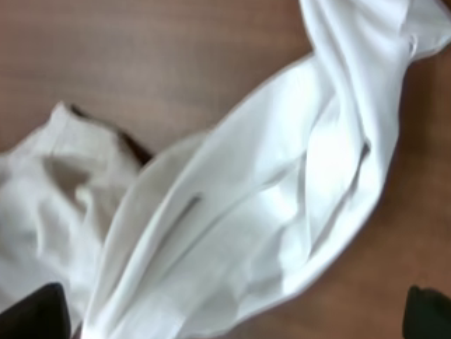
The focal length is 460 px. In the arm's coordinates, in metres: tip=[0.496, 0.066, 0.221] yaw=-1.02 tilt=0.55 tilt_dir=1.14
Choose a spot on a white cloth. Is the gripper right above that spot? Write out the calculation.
White cloth: pixel (245, 206)
Spot straight below the gripper: (351, 203)
Offset right in the picture ≈ -0.074 m
Offset up in the picture ≈ -0.007 m
Picture right, in the arm's axes = (cos(yaw), sin(yaw)) = (cos(-1.02), sin(-1.02)) = (0.523, -0.852)
Picture up, in the arm's axes = (-sin(yaw), cos(yaw)) = (0.852, 0.523)
Move = offset right × picture right + offset up × picture up = -0.074 × (0.523, -0.852) + (-0.007) × (0.852, 0.523) = (-0.045, 0.059) m
Goal = tip + move = (0.496, 0.066) + (-0.045, 0.059) = (0.451, 0.125) m
Distance to move = √((-0.045)² + 0.059²) = 0.074 m
Lined up (within 0.02 m)? 0.074 ≥ 0.02, so no
